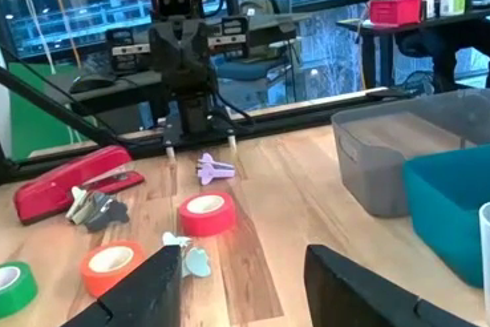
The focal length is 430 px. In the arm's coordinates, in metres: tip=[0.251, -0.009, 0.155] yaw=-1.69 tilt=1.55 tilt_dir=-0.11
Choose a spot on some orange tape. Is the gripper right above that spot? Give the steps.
Orange tape: pixel (116, 258)
Spot straight below the gripper: below the picture
Gap right in the picture ~ -0.132 m
Gap up in the picture ~ 0.272 m
Picture right, in the arm's axes = (cos(yaw), sin(yaw)) = (cos(-1.69), sin(-1.69)) = (-0.119, -0.993)
Picture up, in the arm's axes = (-sin(yaw), cos(yaw)) = (0.993, -0.119)
Move = gap right * picture right + gap up * picture up = -0.132 * (-0.119, -0.993) + 0.272 * (0.993, -0.119) = (0.286, 0.099) m
New position = tip + move = (0.251, -0.009) + (0.286, 0.099) = (0.537, 0.090) m
Distance to move = sqrt(0.286**2 + 0.099**2) = 0.303 m
Lined up (within 0.02 m)? 0.303 >= 0.02, so no
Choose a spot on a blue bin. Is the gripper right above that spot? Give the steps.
Blue bin: pixel (458, 180)
Spot straight below the gripper: below the picture
Gap right in the picture ~ 0.210 m
Gap up in the picture ~ 0.291 m
Picture right, in the arm's axes = (cos(yaw), sin(yaw)) = (cos(-1.69), sin(-1.69)) = (-0.119, -0.993)
Picture up, in the arm's axes = (-sin(yaw), cos(yaw)) = (0.993, -0.119)
Move = gap right * picture right + gap up * picture up = 0.210 * (-0.119, -0.993) + 0.291 * (0.993, -0.119) = (0.264, -0.243) m
New position = tip + move = (0.251, -0.009) + (0.264, -0.243) = (0.515, -0.252) m
Distance to move = sqrt(0.264**2 + (-0.243)**2) = 0.359 m
Lined up (within 0.02 m)? 0.359 >= 0.02, so no
